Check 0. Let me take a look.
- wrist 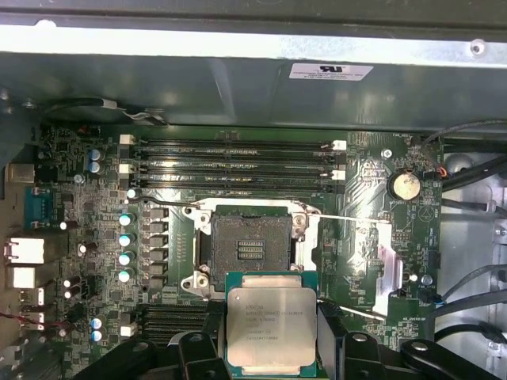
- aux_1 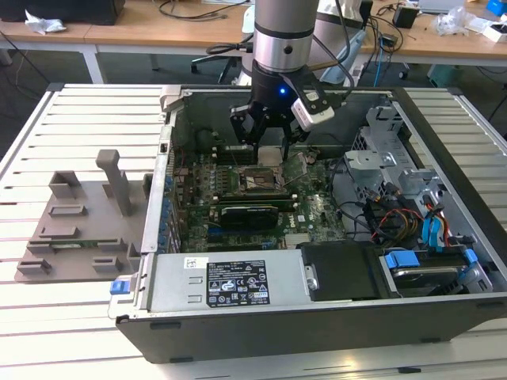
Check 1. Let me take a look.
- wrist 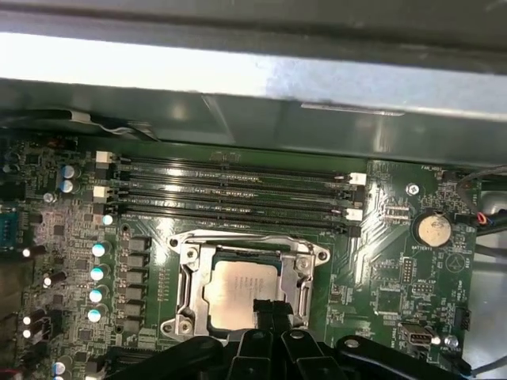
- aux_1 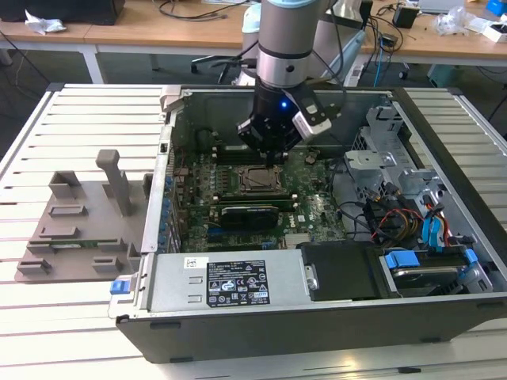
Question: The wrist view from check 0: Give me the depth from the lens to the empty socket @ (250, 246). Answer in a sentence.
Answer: The empty socket @ (250, 246) sits 23.4 cm from the camera.

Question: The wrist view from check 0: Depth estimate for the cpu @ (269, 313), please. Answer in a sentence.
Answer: The range from the camera to the cpu @ (269, 313) is 14.6 cm.

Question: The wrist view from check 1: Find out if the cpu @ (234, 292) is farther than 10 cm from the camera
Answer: yes

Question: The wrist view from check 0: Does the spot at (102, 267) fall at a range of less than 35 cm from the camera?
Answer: yes

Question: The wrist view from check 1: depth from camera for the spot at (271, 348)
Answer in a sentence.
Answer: Along the camera's viewing axis, the spot at (271, 348) is 10.4 cm out.

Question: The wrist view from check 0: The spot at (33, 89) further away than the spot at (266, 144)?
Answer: no

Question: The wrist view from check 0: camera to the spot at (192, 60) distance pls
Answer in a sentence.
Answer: Looking through the camera, the spot at (192, 60) is about 11.5 cm away.

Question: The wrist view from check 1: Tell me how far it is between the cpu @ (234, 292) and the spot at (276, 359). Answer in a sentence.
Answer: In the real scene, the cpu @ (234, 292) and the spot at (276, 359) are separated by 8.4 cm, point to point.

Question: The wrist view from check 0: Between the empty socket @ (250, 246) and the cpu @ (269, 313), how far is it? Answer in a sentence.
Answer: A straight line from the cpu @ (269, 313) to the empty socket @ (250, 246) would be 9.0 cm long.

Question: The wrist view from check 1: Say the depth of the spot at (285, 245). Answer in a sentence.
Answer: The distance between the lens and the spot at (285, 245) is 19.8 cm.

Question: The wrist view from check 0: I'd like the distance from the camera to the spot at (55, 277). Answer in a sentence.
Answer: The spot at (55, 277) has a depth from the camera of 23.0 cm.

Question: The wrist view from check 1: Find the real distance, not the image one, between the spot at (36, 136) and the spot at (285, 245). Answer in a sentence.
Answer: In the real scene, the spot at (36, 136) and the spot at (285, 245) are separated by 17.5 cm, point to point.

